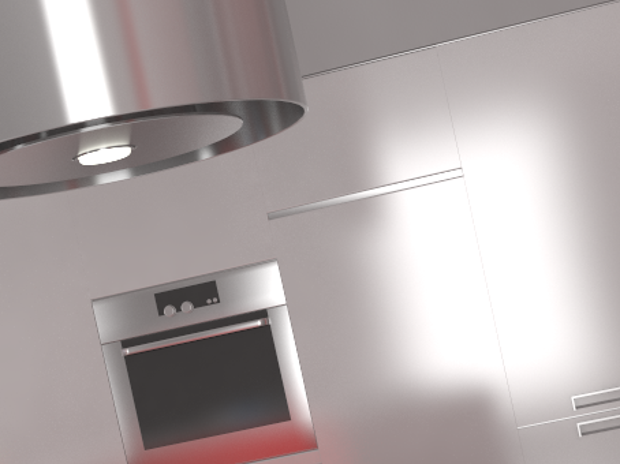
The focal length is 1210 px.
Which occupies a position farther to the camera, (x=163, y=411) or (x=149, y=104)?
(x=163, y=411)

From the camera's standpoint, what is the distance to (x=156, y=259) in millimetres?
3739

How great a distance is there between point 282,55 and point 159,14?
0.74 feet

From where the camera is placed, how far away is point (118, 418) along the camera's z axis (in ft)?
12.3

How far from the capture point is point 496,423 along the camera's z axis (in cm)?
361

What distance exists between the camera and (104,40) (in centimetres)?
158

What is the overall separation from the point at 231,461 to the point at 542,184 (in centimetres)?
126

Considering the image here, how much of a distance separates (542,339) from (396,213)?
57 cm

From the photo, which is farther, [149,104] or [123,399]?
[123,399]

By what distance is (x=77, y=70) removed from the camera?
157 centimetres

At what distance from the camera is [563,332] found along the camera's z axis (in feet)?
11.8

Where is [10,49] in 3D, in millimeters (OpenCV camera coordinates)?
(-385, -233, 1572)

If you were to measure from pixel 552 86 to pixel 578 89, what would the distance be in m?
0.08

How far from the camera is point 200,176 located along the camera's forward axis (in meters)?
3.73

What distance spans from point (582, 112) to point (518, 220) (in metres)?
0.36

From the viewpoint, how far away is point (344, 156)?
3691 millimetres

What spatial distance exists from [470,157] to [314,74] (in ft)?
1.74

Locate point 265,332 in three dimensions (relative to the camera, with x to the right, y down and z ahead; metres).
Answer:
(-0.14, 0.31, 3.70)

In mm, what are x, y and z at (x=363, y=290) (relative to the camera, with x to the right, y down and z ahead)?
(163, 176, 3670)

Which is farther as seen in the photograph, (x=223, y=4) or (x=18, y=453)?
(x=18, y=453)

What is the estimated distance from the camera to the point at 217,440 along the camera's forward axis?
12.1ft
